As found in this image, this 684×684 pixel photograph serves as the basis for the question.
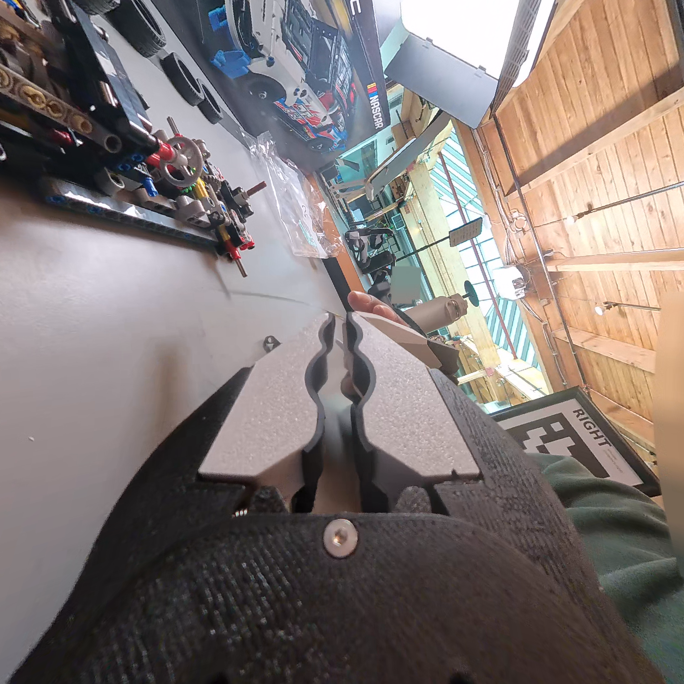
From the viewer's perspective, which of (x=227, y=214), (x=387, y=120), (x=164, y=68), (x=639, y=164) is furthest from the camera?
(x=639, y=164)

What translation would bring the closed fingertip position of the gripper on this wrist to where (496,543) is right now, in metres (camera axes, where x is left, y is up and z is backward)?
(-0.027, -0.050, 0.102)

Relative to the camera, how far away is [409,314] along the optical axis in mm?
842

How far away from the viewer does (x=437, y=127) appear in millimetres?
1120

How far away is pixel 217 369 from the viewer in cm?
18.5

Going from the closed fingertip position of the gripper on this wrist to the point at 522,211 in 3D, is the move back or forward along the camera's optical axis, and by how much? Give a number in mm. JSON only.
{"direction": "forward", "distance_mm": 4376}

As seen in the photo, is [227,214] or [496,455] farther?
[227,214]

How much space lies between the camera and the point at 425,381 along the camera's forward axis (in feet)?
0.298

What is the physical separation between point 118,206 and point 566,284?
5.611m

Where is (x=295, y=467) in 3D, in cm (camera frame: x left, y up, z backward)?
(1.1, -3.0, -6.8)

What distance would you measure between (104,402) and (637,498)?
19.87 inches

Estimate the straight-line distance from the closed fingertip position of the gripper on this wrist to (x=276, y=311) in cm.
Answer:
17.7

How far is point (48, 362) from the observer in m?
0.102

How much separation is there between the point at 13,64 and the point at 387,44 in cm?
69.1

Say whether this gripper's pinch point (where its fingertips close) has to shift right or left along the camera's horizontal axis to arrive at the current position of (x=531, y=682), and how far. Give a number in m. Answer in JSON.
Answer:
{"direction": "right", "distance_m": 0.024}

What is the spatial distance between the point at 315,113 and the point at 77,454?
2.060 feet

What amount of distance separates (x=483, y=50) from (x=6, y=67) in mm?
644

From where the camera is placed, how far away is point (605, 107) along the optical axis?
281.8 cm

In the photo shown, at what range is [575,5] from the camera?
8.405 feet

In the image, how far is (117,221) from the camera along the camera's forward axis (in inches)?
5.99

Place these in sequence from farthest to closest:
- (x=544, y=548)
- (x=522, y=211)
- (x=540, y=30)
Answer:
1. (x=522, y=211)
2. (x=540, y=30)
3. (x=544, y=548)

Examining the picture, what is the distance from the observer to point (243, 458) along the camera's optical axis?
0.067 meters

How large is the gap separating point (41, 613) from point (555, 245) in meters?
5.568

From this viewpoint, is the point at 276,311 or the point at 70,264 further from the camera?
the point at 276,311

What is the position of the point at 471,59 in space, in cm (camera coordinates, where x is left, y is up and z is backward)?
(-22.4, 48.9, -49.7)

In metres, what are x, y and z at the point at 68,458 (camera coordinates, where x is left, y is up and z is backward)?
(0.091, -0.039, -0.096)

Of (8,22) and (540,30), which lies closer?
(8,22)
